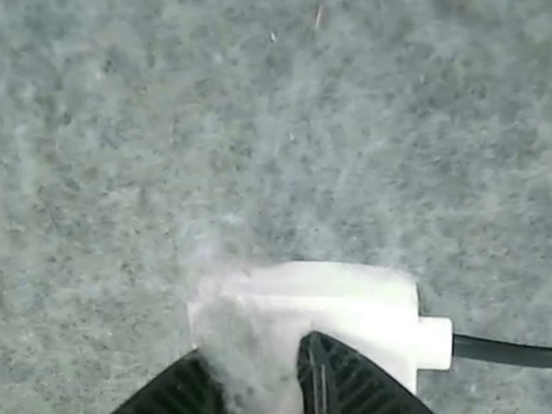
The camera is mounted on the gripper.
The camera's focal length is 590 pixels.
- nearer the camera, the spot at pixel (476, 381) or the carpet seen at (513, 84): the carpet seen at (513, 84)
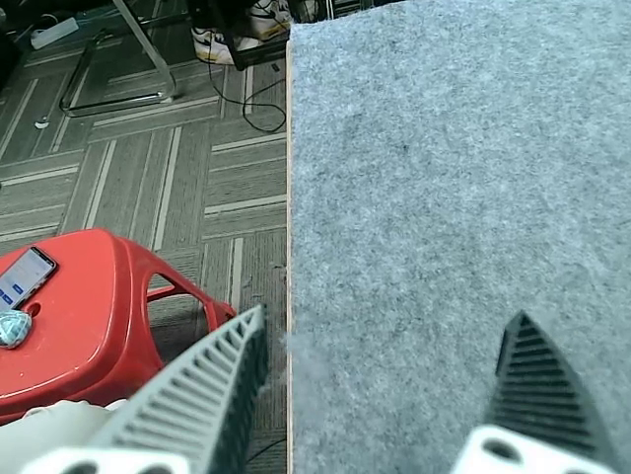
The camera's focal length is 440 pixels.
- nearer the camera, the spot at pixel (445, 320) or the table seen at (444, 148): the spot at pixel (445, 320)
